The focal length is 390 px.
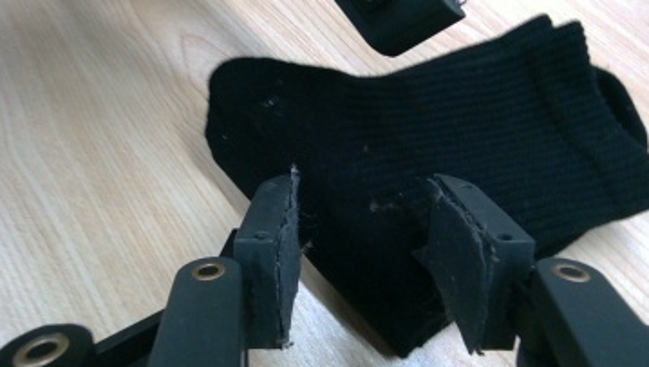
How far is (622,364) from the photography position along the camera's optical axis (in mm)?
47

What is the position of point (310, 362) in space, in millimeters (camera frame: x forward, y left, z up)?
(116, 4, -53)

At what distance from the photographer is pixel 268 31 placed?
0.593 ft

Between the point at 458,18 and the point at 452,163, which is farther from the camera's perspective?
the point at 452,163

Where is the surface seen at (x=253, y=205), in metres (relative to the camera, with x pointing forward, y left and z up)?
(0.083, 0.015, -0.005)

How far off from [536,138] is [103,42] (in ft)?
0.571

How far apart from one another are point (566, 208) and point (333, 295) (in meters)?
0.076

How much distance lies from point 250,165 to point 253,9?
105 mm

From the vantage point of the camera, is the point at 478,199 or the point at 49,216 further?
the point at 49,216

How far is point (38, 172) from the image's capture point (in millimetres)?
135

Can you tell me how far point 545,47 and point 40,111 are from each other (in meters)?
0.187

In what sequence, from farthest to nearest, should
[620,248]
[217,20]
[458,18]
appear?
[217,20] → [620,248] → [458,18]

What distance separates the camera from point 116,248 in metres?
0.125

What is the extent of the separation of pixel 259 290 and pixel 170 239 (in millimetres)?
71

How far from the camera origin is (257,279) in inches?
2.73

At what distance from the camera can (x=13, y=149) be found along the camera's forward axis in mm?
138

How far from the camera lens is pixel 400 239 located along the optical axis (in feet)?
0.328

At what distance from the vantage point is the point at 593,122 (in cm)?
13.1

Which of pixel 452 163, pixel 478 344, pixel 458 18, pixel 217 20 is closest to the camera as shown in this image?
pixel 478 344

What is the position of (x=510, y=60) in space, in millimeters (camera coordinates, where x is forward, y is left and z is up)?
(143, -69, 46)

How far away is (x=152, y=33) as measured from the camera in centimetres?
17.2

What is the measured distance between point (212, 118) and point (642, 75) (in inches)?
8.43

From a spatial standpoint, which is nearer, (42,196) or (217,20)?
(42,196)
